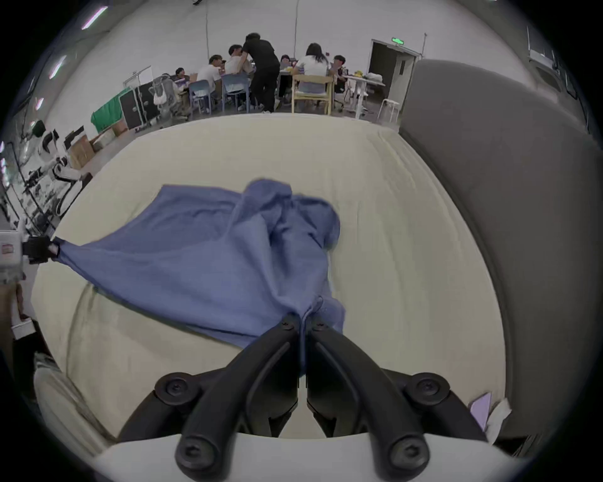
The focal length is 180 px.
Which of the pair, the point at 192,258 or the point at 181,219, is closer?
the point at 192,258

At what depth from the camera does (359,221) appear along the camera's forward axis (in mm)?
372

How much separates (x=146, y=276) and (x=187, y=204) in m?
0.233

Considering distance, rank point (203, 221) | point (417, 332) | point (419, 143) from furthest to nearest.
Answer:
point (419, 143)
point (203, 221)
point (417, 332)

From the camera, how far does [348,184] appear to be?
1.473ft

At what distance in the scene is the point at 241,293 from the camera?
24.3cm

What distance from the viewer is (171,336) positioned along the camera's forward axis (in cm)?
21.2

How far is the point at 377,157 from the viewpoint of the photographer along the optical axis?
57.2 cm

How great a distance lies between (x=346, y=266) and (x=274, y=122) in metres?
0.801

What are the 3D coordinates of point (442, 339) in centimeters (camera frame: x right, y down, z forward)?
(25.3, 17.6, 22.3)

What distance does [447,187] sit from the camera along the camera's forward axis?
0.495 meters

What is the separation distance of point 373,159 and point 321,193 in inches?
11.98

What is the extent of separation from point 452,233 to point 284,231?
1.459 feet

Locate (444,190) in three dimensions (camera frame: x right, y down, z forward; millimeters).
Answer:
(519, -186, 493)

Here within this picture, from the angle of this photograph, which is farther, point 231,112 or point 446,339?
point 231,112

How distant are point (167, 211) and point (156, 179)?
0.234 m

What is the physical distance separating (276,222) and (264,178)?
0.197 metres

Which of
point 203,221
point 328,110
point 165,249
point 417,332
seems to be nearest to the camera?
point 417,332

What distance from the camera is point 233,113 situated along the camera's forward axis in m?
2.572

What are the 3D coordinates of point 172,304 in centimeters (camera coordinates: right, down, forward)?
(-17.8, 8.7, 19.6)

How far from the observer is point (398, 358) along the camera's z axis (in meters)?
0.213

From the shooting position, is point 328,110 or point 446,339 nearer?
point 446,339

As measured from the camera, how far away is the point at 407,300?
0.270 meters
